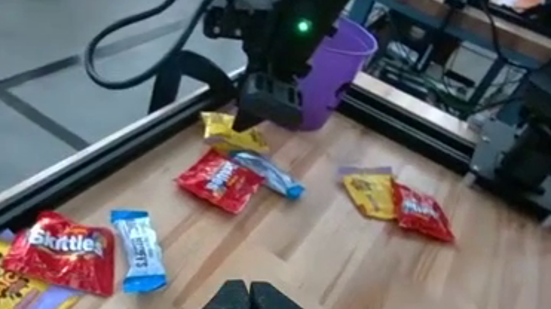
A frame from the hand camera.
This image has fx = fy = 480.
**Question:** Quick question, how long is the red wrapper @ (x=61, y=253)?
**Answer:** 0.077 m or so.

